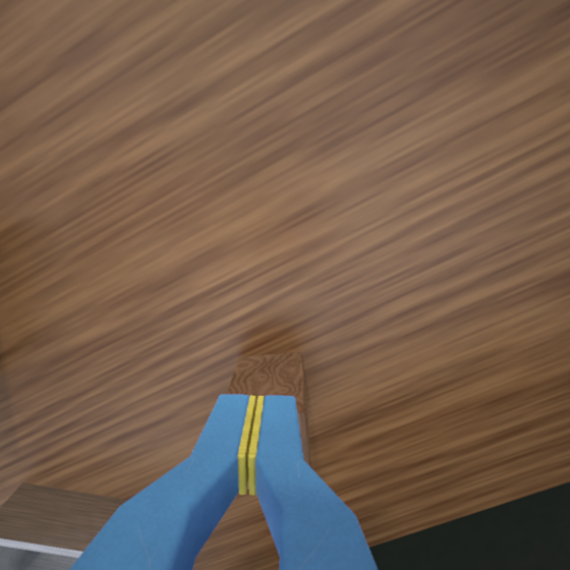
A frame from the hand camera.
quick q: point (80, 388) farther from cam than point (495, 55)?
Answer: yep
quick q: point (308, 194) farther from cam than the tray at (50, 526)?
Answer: nope
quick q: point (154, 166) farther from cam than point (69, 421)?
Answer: nope
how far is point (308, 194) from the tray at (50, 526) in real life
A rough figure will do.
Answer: about 27cm
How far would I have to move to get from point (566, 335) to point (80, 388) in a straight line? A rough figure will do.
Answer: about 31cm
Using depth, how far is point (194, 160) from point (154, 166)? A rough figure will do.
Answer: about 2cm
